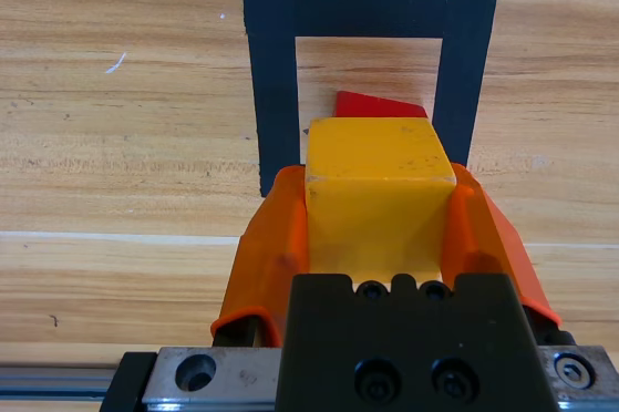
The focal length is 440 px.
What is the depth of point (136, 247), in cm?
23.9
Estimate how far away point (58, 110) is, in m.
0.199
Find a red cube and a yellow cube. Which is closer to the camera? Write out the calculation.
Red cube: at (382, 107), depth ≈ 19.6 cm
Yellow cube: at (379, 196), depth ≈ 12.3 cm
Compare the depths: 12.3 < 19.6
Closer to the camera: yellow cube
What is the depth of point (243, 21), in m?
0.180
